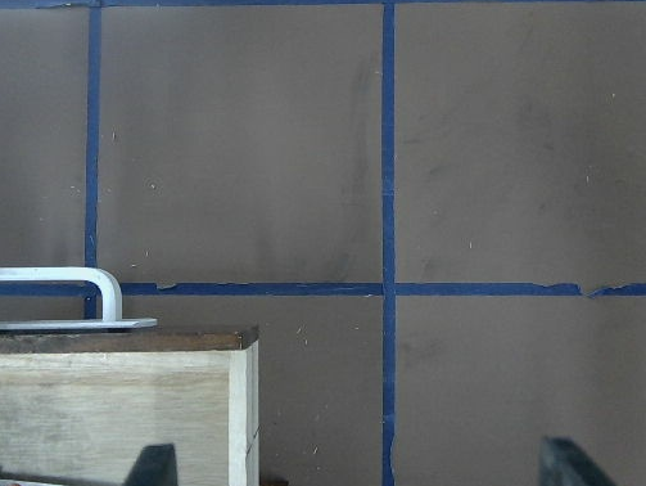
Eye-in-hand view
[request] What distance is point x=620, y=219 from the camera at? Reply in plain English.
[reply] Maybe 48.0 cm.
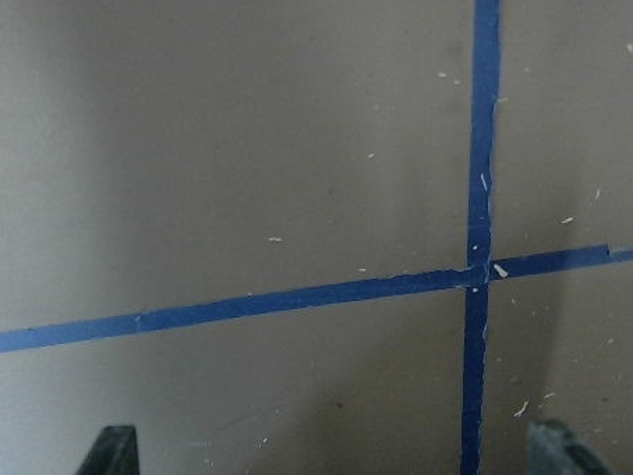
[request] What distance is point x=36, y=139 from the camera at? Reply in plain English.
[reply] Maybe 22.7 cm.
